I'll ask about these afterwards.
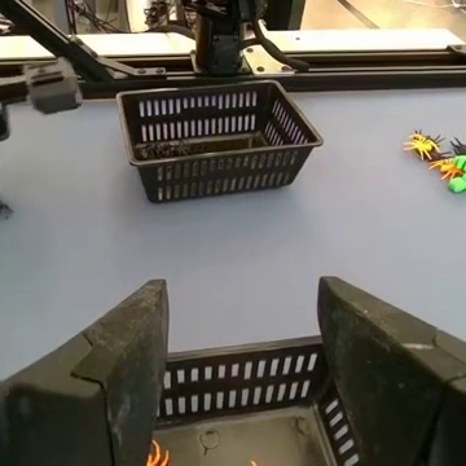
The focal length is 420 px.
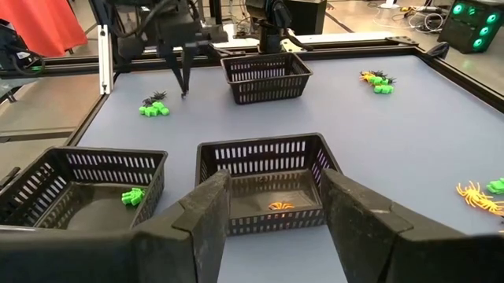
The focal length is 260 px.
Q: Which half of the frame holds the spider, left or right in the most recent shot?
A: right
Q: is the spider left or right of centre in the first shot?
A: right
